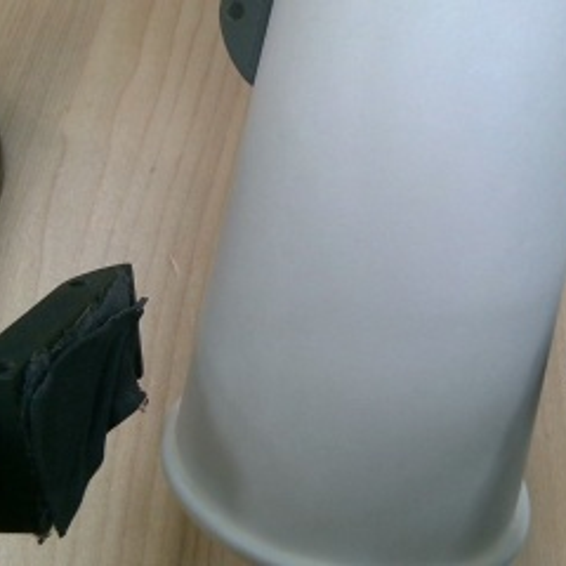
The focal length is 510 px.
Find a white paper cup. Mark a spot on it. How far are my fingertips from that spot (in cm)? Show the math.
Where the fingertips would meet: at (349, 292), depth ~ 11.2 cm
White paper cup: at (350, 420), depth ~ 7.5 cm
Forward = object depth - fingertip depth = 7.5 - 11.2 = -3.7 cm
Right of the fingertips ~ -0.3 cm
Down from the fingertips ~ 1.8 cm
Distance = sqrt(forward**2 + right**2 + down**2) = sqrt((-3.7)**2 + (-0.3)**2 + 1.8**2) = 4.1 cm
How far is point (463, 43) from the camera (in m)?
0.065
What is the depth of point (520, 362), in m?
0.077
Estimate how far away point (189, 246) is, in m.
0.185
